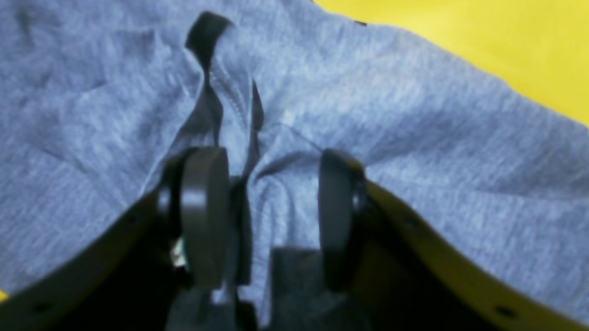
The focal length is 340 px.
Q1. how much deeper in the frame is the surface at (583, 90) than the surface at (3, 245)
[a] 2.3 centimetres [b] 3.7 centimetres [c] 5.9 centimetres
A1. [b] 3.7 centimetres

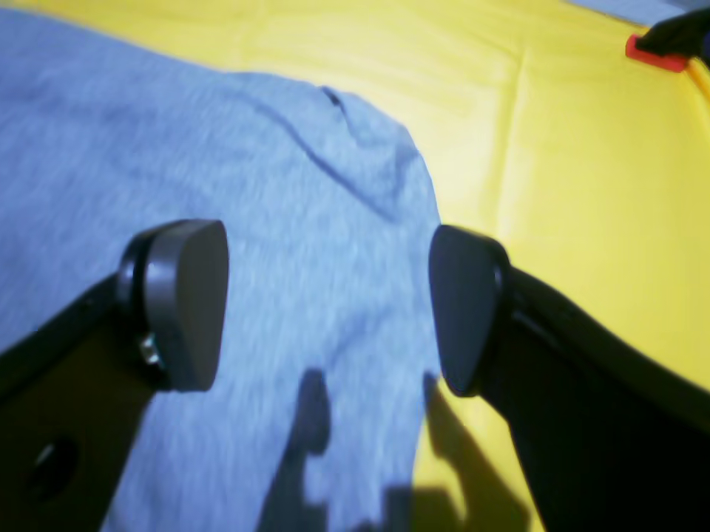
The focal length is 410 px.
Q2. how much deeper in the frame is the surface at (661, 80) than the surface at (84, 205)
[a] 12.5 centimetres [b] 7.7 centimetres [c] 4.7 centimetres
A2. [a] 12.5 centimetres

